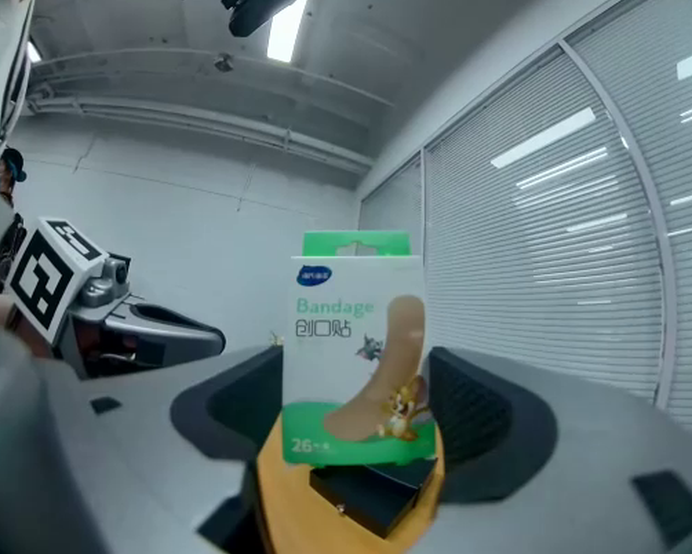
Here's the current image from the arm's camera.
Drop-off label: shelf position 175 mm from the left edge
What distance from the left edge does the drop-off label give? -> The label gives 175 mm from the left edge.
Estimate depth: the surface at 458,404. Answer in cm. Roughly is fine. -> 7
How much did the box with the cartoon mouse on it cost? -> Can't tell from the photo.
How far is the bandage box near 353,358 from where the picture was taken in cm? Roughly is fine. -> 10
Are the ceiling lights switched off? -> No, they're on.
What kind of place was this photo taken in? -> It's an indoor room with white walls, ceiling lights and large windows with blinds.
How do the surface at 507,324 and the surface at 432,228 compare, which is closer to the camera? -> surface at 507,324
